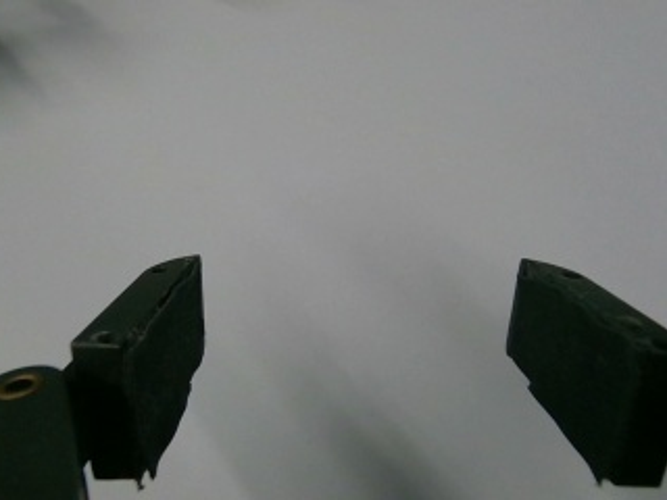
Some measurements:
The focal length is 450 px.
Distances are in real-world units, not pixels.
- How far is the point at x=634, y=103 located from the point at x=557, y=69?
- About 45 millimeters
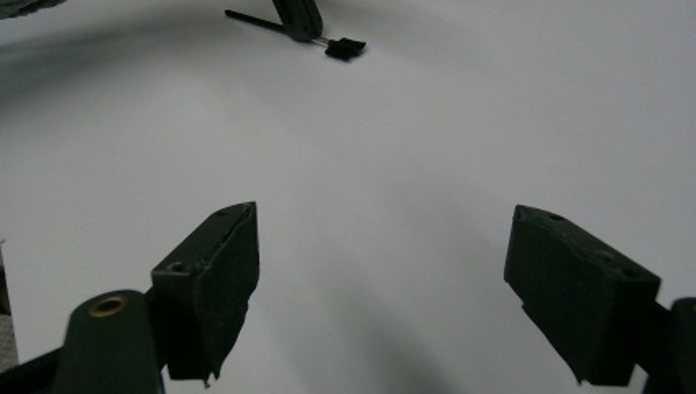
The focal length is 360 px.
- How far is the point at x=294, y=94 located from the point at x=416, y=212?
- About 131 millimeters
